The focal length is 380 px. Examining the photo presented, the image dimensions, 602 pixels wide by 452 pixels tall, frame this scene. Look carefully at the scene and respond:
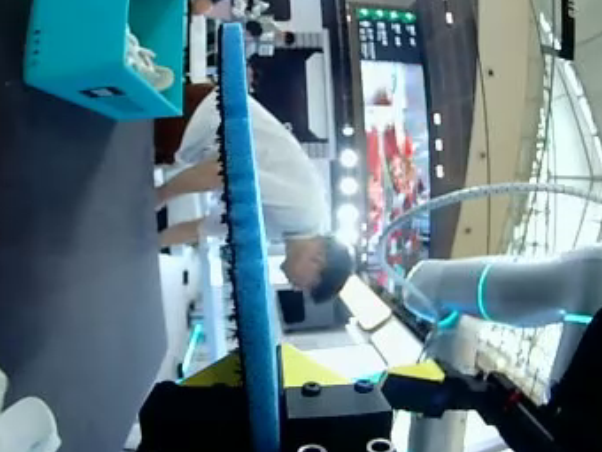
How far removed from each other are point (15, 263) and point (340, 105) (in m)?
6.605

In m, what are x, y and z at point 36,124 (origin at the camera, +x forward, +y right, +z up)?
(0.375, -0.333, 0.124)

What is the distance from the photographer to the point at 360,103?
6.449 m

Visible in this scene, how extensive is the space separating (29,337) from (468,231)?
6.428 meters

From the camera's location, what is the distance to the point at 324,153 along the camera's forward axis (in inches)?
262.57

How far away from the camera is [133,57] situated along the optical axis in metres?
0.486

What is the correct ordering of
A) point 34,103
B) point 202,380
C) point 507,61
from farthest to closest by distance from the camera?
point 507,61 > point 34,103 > point 202,380

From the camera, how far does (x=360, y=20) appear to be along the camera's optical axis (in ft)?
20.163

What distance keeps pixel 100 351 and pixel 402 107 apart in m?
6.734

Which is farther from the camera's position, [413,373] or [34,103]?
[34,103]

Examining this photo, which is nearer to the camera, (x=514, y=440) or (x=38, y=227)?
(x=514, y=440)

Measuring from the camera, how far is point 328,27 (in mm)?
6289

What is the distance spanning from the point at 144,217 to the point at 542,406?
900 millimetres

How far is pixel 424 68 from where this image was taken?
632.8 cm

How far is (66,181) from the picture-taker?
471 mm

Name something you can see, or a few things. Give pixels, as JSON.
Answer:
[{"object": "insole", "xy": [248, 266]}]

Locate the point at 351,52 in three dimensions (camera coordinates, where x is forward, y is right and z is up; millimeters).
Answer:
(6283, 967, 3140)

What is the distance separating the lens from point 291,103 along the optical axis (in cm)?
643.9
